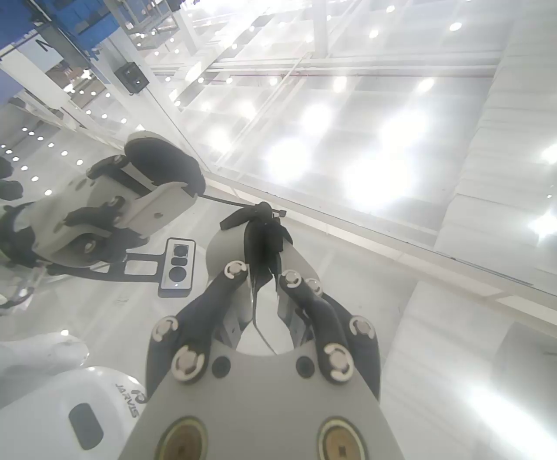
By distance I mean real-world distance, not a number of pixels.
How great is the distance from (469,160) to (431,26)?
3.309 m

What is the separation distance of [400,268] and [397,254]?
353mm

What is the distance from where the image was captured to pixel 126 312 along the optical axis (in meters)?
4.073

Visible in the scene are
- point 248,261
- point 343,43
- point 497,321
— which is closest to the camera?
point 248,261

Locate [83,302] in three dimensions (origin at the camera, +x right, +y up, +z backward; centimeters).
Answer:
(-414.5, -166.4, -437.2)

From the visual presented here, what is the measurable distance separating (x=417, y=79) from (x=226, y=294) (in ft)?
20.901

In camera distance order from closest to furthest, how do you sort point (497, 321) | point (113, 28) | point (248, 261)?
point (248, 261)
point (497, 321)
point (113, 28)

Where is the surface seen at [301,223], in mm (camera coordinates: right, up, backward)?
(785, 111, -4482)

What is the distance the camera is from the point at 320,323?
70mm

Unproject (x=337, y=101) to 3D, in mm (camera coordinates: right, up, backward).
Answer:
(1708, 3108, -4770)

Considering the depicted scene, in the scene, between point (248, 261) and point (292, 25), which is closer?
point (248, 261)

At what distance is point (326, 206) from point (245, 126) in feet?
10.320

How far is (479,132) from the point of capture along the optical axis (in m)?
3.614

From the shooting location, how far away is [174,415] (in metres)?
0.051

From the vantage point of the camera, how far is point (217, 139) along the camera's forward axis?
5.393 m

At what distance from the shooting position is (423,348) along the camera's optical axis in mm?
3319

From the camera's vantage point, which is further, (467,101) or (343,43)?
(343,43)

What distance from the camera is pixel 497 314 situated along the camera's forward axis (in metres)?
3.299

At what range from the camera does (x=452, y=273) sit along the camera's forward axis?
3.397 metres

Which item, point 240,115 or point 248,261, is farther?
point 240,115

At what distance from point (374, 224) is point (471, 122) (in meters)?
2.694

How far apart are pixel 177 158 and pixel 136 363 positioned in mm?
5024

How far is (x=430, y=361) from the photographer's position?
323.8cm
